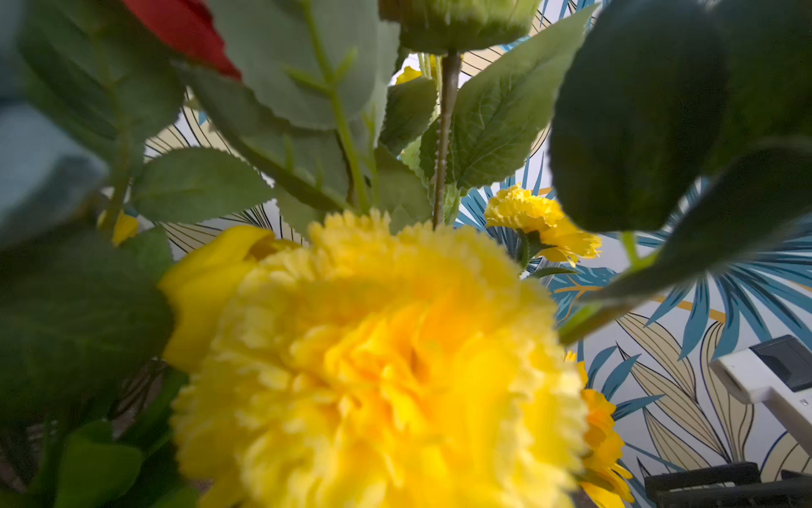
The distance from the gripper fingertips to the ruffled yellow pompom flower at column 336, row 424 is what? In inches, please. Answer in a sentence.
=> The ruffled yellow pompom flower at column 336, row 424 is 2.1 inches away.
